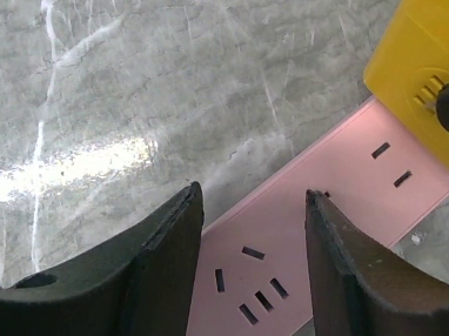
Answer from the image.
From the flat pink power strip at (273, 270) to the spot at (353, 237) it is 5.6 centimetres.
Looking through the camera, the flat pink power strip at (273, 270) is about 15.2 centimetres away.
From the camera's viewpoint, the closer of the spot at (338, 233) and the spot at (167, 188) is the spot at (338, 233).
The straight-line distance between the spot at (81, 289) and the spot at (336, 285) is 4.2 centimetres.
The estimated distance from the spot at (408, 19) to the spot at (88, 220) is 12.9 centimetres.
